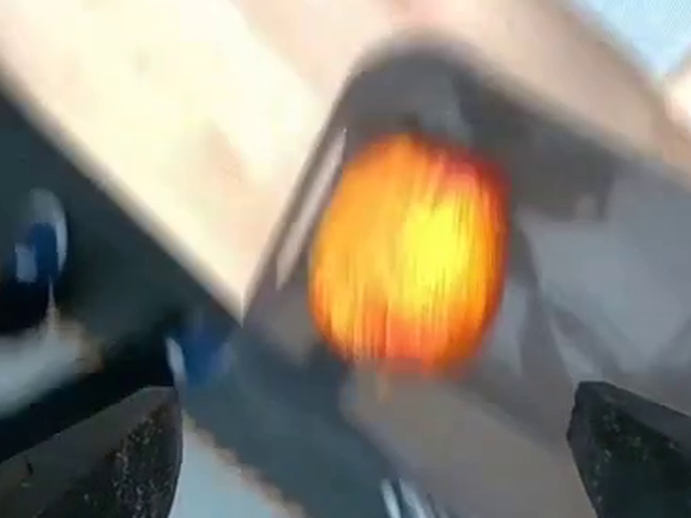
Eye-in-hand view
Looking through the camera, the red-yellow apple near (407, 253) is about 21.6 centimetres away.
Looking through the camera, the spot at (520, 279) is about 27.1 centimetres away.
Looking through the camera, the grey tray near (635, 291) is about 26.1 centimetres away.
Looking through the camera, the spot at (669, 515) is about 7.8 centimetres away.
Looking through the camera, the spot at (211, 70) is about 27.7 centimetres away.
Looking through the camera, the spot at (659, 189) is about 24.9 centimetres away.
